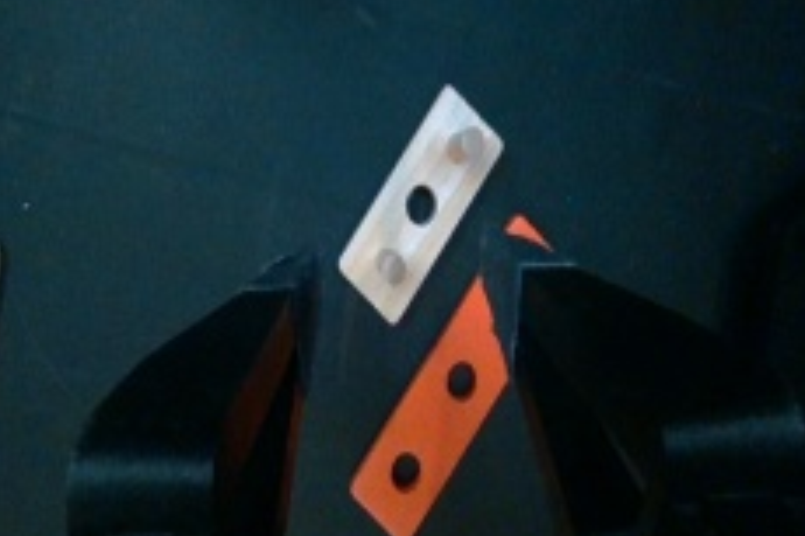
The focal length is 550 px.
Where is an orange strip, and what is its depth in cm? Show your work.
Pixel: (432, 425)
Opposite edges: (408, 393), (474, 432)
Apparent span = √((474 - 408)² + (432 - 393)²) = 77 px
Physical span ≈ 3.1 cm
Distance = focal length × physical span / apparent span = 550 × 3.1 / 77 = 22.1 cm
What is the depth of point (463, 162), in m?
0.233
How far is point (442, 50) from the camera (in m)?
0.237
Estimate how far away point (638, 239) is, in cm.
23.9
